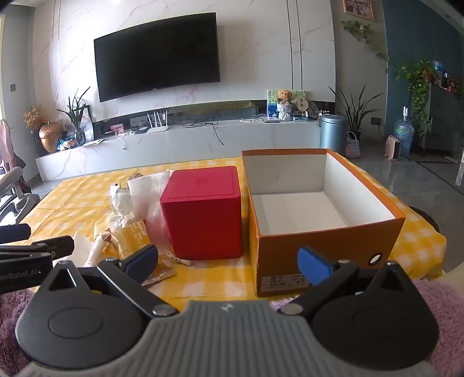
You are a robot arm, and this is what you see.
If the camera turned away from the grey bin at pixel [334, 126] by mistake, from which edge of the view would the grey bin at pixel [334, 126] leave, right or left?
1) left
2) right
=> 2
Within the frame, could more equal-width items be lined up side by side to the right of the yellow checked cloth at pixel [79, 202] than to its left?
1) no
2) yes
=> 2
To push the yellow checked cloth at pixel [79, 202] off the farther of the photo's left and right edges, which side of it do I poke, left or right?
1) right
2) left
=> 2
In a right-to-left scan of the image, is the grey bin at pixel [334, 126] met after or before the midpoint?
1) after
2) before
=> 2
